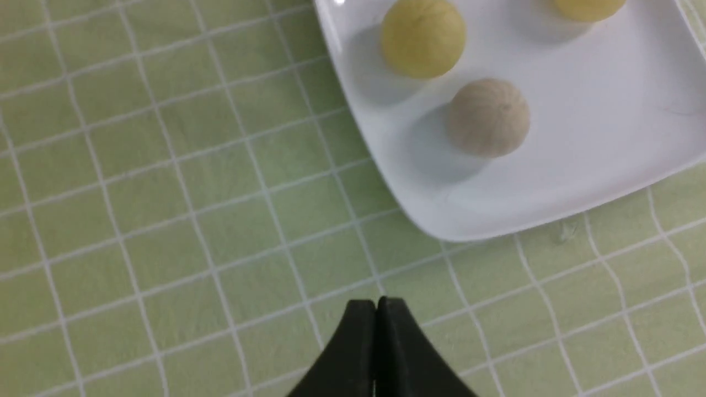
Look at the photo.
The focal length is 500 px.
The spot at pixel x=41, y=304 is at a depth of 12.4 inches.
The range from the camera to the spot at pixel x=214, y=36 is 13.6 inches.
From the look of it, the spot at pixel x=485, y=305 is 12.8 inches from the camera.
Along the camera's viewing axis, the spot at pixel x=30, y=355 is 12.2 inches out.
